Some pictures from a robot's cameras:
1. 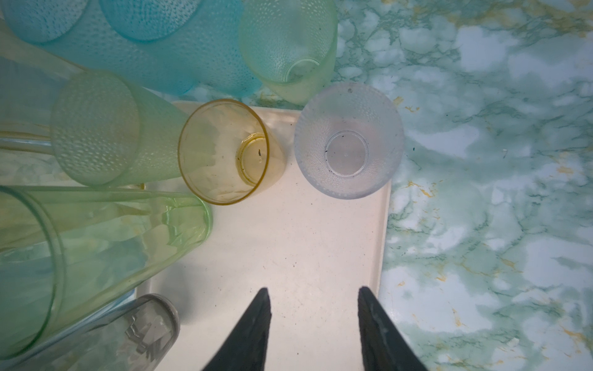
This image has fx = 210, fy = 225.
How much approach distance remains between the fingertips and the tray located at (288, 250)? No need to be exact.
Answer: 4 inches.
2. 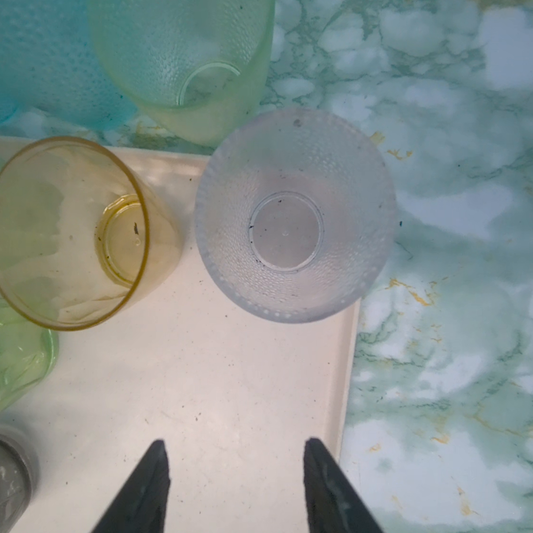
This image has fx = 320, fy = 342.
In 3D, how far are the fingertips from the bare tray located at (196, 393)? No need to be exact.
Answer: About 5 inches.
